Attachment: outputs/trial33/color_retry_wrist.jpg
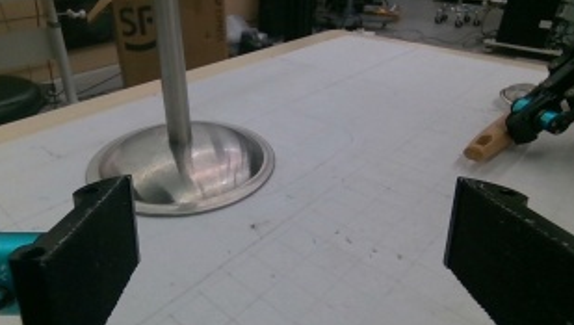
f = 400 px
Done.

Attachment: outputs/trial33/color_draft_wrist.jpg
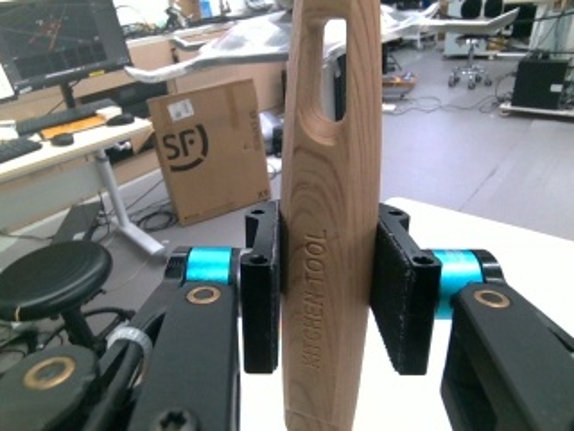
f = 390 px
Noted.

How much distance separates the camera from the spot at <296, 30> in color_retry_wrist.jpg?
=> 1.49 m
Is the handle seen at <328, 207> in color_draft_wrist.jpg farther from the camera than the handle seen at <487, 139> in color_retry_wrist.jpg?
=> No
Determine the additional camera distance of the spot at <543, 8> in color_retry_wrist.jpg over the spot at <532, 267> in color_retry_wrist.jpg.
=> 2.69 m
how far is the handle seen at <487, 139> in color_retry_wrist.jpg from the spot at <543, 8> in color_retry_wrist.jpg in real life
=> 3.00 m
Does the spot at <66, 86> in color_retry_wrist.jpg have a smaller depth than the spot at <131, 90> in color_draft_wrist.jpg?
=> Yes
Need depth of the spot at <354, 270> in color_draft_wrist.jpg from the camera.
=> 0.09 m
